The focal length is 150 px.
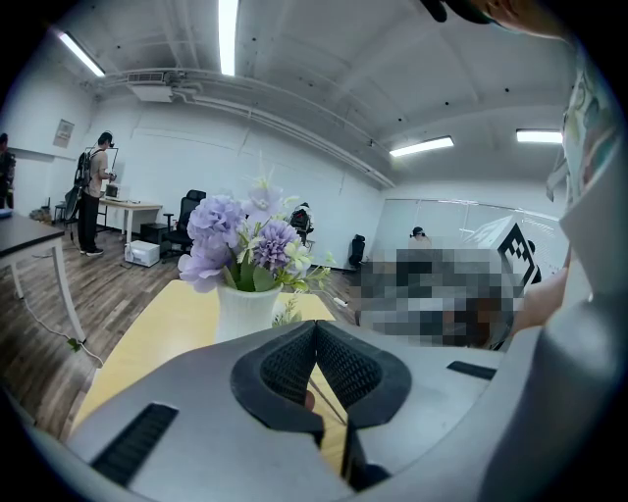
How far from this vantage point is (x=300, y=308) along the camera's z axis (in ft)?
1.917

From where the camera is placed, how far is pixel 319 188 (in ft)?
12.022

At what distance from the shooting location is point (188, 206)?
2.101 meters

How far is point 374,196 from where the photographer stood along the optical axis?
14.678ft

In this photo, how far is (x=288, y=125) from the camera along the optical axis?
96.99 inches

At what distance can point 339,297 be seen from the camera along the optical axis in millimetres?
2741

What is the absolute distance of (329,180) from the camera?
372.3 cm

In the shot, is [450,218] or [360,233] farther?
[360,233]

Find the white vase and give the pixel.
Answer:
(246, 313)

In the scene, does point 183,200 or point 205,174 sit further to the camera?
point 205,174

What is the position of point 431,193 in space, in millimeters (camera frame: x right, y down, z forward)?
(2941, -1371, 3095)

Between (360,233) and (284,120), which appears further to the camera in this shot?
(360,233)

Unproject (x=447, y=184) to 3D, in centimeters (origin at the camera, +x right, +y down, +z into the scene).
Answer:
(320.1, -151.8, 272.7)

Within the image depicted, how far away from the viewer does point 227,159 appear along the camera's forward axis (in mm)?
2643

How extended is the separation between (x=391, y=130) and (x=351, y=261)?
3871 mm

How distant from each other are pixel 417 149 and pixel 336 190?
2188 millimetres

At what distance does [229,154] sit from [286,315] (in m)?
3.614

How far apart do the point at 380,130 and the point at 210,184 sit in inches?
170.66
